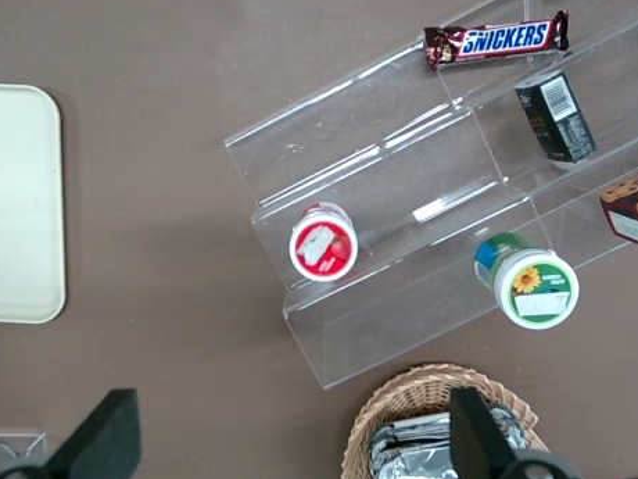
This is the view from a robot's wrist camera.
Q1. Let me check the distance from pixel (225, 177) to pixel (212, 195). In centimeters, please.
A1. That's roughly 2.4 centimeters.

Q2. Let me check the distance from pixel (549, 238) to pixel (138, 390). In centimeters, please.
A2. That's roughly 46.2 centimeters.

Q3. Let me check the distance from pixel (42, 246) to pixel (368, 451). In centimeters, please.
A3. That's roughly 41.3 centimeters.

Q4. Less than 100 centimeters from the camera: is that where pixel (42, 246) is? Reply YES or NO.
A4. YES

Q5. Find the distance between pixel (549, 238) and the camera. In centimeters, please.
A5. Its depth is about 45.4 centimeters.

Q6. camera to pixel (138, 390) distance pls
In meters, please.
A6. The camera is 0.631 meters from pixel (138, 390).

